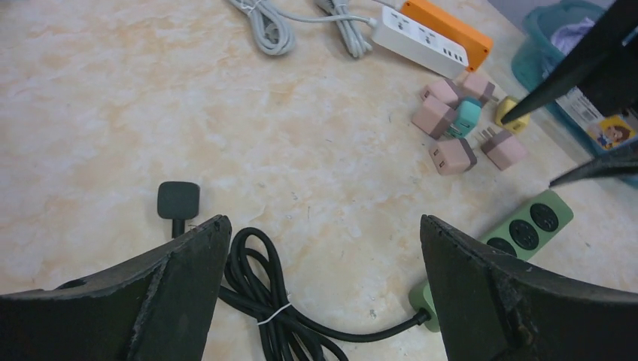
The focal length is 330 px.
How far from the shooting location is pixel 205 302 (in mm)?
120

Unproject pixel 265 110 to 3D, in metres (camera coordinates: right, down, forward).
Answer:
(-0.073, -0.088, 0.409)

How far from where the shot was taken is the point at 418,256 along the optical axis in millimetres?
359

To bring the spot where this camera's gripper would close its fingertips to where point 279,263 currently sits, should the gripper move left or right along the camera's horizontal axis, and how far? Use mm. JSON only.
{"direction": "left", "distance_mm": 41}

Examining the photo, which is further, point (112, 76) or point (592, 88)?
point (112, 76)

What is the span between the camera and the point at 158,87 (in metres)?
0.390

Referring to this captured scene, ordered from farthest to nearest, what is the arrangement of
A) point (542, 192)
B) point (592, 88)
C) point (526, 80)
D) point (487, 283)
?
1. point (526, 80)
2. point (542, 192)
3. point (592, 88)
4. point (487, 283)

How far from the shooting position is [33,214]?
0.292 m

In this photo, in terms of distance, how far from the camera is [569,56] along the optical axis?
0.248 m

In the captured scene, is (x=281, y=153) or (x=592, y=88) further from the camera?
(x=281, y=153)

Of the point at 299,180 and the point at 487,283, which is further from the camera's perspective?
the point at 299,180

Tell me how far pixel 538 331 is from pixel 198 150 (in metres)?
0.353

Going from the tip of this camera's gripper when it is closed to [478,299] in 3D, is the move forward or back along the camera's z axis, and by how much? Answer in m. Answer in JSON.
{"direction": "back", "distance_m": 0.057}

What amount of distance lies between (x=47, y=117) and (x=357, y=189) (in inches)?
13.52

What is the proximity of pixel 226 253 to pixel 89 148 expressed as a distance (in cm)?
28.2

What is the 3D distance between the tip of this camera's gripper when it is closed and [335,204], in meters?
0.218

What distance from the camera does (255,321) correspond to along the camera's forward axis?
0.290 meters

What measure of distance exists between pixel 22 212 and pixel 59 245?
49mm

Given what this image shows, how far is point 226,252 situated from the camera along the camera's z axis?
0.144 m

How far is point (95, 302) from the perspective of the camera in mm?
62

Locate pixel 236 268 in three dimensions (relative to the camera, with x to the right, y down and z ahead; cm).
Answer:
(-7.7, 7.7, 28.5)

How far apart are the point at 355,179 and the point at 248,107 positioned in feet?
0.526

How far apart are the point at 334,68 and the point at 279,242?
0.275 metres

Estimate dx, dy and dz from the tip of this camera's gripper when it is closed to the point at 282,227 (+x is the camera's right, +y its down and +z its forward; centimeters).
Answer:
(-4.4, 3.0, 19.0)

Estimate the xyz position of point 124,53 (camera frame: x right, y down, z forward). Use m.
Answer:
(-0.251, -0.160, 0.404)

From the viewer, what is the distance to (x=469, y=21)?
62.7 cm

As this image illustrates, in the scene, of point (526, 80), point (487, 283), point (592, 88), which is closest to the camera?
point (487, 283)
